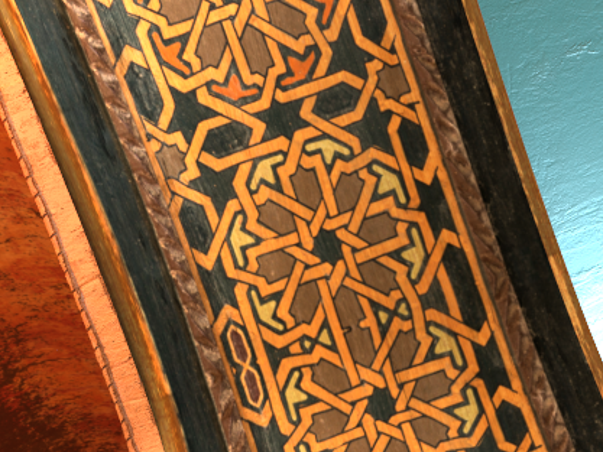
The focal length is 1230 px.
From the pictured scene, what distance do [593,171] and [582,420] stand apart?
5.48 ft

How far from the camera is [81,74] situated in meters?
3.29

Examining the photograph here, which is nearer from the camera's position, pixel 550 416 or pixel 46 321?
pixel 550 416

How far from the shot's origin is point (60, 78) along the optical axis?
3.29 m

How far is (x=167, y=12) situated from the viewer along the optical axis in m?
3.25

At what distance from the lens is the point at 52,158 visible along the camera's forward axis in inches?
130

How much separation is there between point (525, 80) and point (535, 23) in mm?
213

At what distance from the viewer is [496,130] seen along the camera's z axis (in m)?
3.24

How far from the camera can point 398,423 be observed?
3127 millimetres

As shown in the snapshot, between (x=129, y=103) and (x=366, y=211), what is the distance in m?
0.66

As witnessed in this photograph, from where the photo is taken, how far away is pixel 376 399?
10.4 feet

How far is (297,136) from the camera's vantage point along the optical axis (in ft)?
10.8

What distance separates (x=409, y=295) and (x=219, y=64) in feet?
2.52

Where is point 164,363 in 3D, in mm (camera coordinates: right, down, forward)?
(-348, 362, 3306)

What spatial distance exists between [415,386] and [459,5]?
38.9 inches

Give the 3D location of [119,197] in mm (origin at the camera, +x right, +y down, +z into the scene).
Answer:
(-461, -68, 3325)

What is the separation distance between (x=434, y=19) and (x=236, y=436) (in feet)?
3.89

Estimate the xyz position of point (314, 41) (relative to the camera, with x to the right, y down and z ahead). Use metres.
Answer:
(0.03, -0.47, 3.25)

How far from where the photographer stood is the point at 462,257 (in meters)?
3.23

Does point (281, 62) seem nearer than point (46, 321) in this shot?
Yes

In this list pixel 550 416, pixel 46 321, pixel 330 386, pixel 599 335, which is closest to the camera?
pixel 550 416

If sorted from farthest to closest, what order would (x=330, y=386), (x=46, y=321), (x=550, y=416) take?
1. (x=46, y=321)
2. (x=330, y=386)
3. (x=550, y=416)

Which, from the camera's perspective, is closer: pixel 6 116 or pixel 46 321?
pixel 6 116
